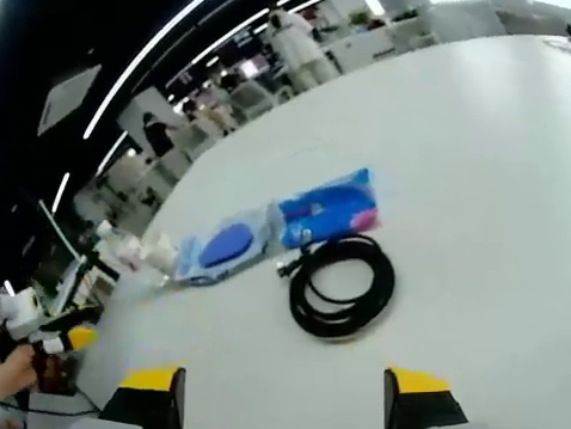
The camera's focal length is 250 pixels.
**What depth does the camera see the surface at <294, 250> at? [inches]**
12.4

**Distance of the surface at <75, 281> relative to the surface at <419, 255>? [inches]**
32.4

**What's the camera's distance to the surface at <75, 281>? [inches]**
21.1

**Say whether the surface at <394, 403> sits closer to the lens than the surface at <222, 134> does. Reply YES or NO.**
YES

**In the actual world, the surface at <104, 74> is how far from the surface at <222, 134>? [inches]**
108.0

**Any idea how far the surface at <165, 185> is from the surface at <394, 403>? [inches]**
181.2

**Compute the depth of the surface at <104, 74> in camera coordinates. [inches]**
118.7

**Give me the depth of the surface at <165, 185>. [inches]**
161.2

